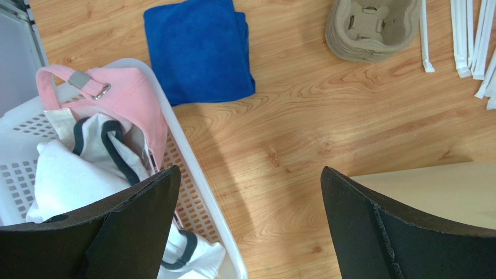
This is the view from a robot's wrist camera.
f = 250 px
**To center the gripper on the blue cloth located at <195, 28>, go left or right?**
Going by the photo, left.

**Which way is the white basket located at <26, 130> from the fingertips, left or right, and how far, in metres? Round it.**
Best guess: 0.32 m to the left.

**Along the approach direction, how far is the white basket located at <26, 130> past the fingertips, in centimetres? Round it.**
16 cm forward.

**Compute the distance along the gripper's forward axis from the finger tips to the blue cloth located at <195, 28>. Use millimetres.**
Close to 309 mm.

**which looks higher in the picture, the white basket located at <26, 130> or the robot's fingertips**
The white basket located at <26, 130> is higher in the picture.

